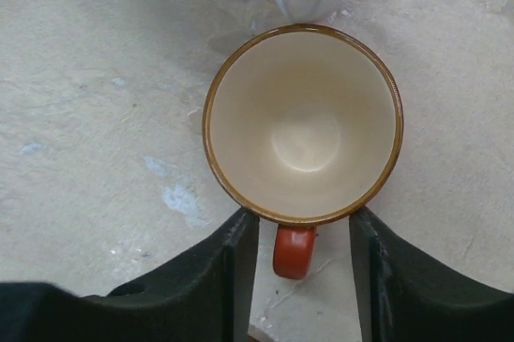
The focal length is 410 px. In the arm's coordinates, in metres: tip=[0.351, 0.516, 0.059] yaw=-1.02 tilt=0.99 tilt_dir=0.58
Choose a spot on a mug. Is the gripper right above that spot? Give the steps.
Mug: at (304, 104)
Where the gripper would land: (303, 211)
Error right in the picture: about 0.001 m
Error up in the picture: about 0.038 m
Picture right, in the arm's axes = (cos(yaw), sin(yaw)) = (cos(-1.02), sin(-1.02)) = (0.523, -0.852)
Picture up, in the arm's axes = (-sin(yaw), cos(yaw)) = (0.852, 0.523)
Move = error right * picture right + error up * picture up = 0.001 * (0.523, -0.852) + 0.038 * (0.852, 0.523) = (0.033, 0.019) m
New position = tip + move = (0.351, 0.516) + (0.033, 0.019) = (0.384, 0.535) m
Distance to move = sqrt(0.033^2 + 0.019^2) = 0.038 m
Lined up (within 0.02 m)? 0.038 >= 0.02, so no
